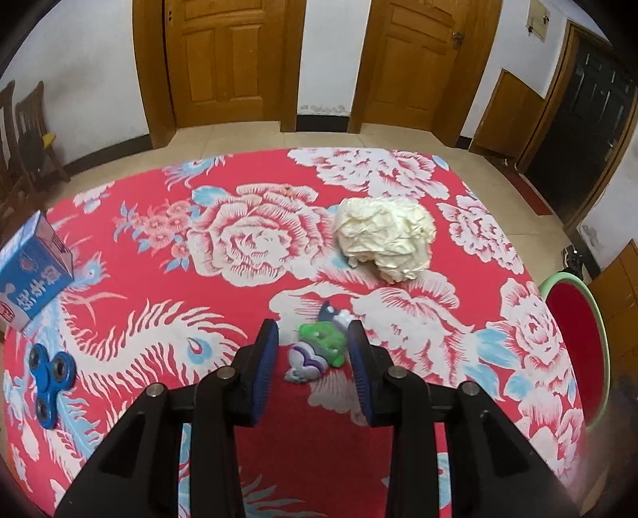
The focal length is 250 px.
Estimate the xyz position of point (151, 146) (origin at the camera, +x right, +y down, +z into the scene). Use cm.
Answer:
(-111.6, -79.8, 124.3)

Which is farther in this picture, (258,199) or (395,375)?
(258,199)

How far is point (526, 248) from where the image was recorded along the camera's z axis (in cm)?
104.8

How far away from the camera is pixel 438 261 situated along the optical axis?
181 millimetres

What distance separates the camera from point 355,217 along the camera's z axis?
0.146m

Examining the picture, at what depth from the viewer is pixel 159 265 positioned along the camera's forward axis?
155 mm

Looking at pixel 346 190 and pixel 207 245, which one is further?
pixel 346 190

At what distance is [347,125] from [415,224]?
1602mm

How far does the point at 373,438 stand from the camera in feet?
0.342

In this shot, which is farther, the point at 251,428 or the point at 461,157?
the point at 461,157

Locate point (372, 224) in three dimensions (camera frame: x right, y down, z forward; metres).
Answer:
(0.033, -0.023, 0.141)

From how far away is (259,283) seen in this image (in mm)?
155

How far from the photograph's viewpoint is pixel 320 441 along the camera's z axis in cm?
10.3

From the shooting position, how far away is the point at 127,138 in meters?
1.127

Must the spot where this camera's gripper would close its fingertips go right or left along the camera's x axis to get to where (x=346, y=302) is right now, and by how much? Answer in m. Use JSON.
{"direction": "right", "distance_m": 0.019}

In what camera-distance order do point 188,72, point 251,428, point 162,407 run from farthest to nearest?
point 188,72, point 251,428, point 162,407

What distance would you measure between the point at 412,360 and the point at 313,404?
0.065 m

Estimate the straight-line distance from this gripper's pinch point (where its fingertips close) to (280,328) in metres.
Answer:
0.023

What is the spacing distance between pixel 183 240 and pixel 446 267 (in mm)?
208

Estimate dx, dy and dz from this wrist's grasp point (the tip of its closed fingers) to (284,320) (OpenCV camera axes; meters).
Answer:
(-0.019, -0.001, 0.012)

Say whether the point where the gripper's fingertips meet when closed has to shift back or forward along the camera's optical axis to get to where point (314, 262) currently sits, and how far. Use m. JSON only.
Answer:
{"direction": "forward", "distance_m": 0.038}

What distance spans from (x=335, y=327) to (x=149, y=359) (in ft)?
0.375

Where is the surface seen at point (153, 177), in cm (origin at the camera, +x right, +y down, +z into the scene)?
(-18.1, -9.7, 21.7)

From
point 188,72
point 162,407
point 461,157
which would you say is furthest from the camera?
point 461,157

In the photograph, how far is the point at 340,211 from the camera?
0.524ft

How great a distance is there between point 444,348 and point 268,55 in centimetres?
169.6

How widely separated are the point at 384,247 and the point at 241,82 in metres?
1.711
